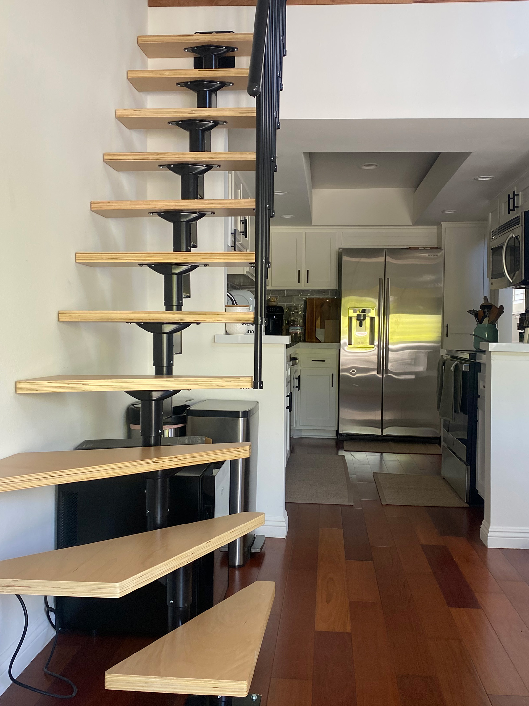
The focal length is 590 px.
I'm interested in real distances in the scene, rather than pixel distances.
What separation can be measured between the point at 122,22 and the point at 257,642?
2643mm

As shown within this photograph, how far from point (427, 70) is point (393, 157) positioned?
233cm

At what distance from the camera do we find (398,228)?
634 centimetres

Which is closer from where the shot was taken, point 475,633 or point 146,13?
point 475,633

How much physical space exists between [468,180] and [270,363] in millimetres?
2192

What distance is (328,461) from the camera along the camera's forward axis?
16.1 ft

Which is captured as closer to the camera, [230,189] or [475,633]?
[475,633]

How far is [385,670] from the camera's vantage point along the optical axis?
1.90 m

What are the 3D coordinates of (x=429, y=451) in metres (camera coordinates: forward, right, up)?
(5.47, 1.53, -0.91)

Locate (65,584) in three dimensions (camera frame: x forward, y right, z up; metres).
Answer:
(1.40, -0.46, -0.54)

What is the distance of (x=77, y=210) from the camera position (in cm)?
227

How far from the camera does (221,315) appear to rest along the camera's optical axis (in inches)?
73.6

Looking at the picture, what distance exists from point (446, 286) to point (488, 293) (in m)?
0.41

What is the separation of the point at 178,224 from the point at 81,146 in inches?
19.2

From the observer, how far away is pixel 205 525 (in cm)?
187

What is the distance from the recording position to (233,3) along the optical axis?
3.13 meters

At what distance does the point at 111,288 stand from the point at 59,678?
1.52 m

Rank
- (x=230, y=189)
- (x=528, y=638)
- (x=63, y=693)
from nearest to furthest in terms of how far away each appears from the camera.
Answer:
1. (x=63, y=693)
2. (x=528, y=638)
3. (x=230, y=189)

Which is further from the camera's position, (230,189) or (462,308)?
(462,308)

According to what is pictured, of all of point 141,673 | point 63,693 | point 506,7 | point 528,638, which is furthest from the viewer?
point 506,7

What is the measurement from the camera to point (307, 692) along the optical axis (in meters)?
1.78

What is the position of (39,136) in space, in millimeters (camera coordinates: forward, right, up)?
(1961, -739, 710)

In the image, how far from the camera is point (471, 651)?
6.59 ft
